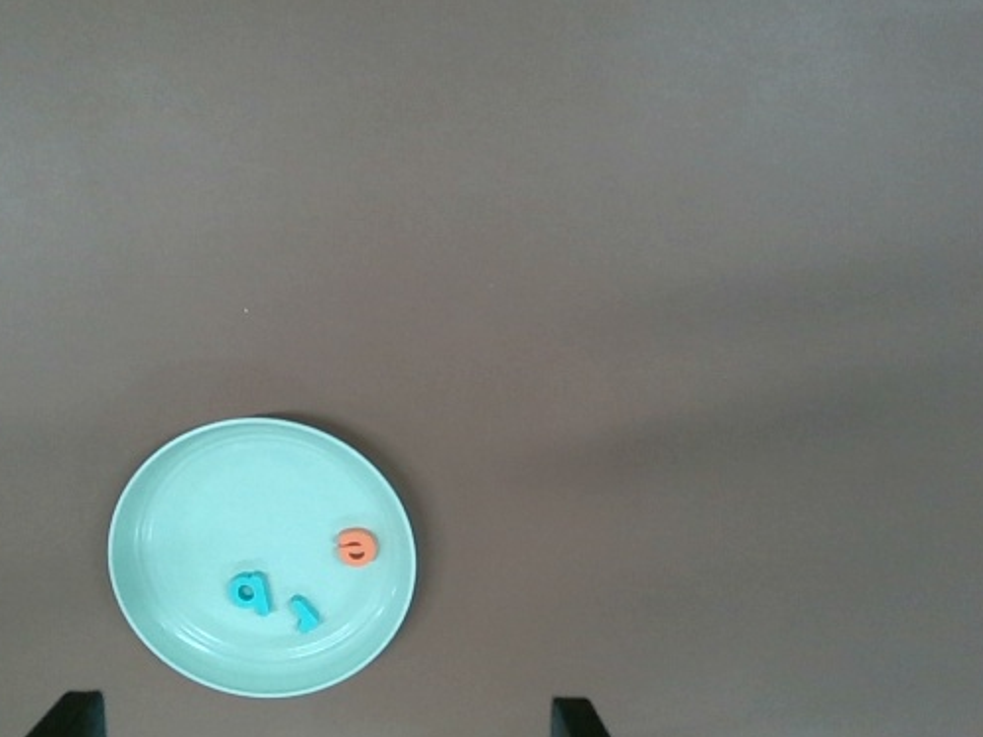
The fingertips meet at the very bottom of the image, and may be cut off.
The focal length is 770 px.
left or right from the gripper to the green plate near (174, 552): left
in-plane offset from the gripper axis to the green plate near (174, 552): left 0.127 m / down 0.058 m
